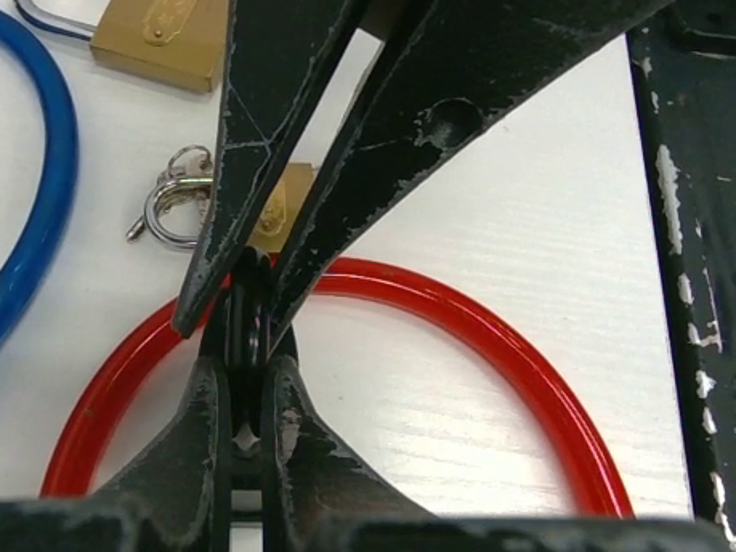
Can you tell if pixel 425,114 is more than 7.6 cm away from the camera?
Yes
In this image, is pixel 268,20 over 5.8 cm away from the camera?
Yes
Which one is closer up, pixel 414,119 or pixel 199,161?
Pixel 414,119
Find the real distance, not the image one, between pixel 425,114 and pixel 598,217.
18 cm
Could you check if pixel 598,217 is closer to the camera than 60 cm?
Yes
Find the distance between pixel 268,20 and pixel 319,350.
14 cm
